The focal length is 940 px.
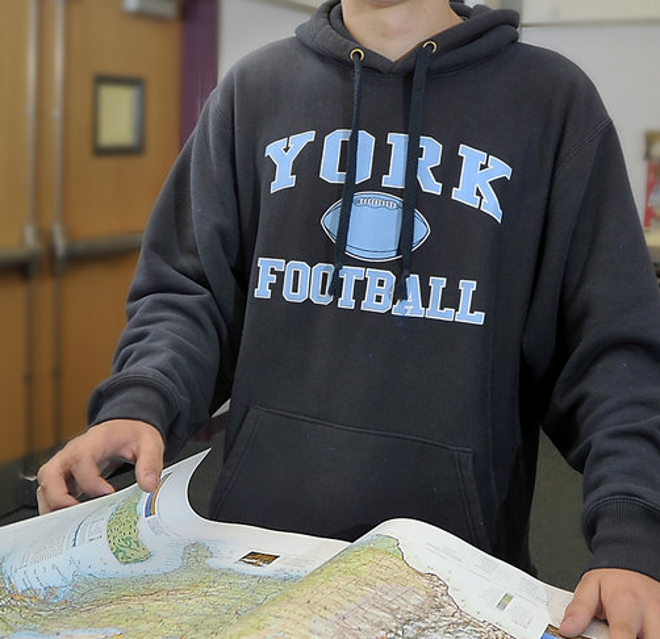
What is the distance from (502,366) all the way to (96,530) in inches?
10.9

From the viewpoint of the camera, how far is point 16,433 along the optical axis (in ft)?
7.68

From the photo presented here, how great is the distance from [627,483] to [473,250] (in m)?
0.18

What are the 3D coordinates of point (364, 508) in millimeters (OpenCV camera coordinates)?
(24, 127, 638)

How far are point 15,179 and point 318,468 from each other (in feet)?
6.10

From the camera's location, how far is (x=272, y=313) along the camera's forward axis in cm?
66

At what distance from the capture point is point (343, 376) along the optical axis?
638 millimetres

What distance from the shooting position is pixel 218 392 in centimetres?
70

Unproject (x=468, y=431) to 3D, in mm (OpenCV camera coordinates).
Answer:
(93, 75, 627)

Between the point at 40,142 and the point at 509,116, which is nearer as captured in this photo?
the point at 509,116

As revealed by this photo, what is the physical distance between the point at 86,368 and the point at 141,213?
0.55 metres

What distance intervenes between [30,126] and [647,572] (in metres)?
2.10

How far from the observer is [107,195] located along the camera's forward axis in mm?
2418

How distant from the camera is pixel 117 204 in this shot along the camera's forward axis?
2.39 m

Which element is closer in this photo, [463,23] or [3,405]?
[463,23]

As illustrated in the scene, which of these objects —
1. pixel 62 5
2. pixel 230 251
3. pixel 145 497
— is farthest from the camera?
pixel 62 5

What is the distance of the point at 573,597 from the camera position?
0.47 meters

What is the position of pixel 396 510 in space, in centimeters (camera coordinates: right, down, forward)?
(5, 13, 64)

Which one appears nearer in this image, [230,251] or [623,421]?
[623,421]

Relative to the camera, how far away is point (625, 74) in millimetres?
756

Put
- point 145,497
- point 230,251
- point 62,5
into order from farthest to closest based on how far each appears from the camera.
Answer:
point 62,5 > point 230,251 > point 145,497

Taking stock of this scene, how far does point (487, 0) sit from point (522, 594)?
47 cm

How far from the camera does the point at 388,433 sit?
0.63 meters
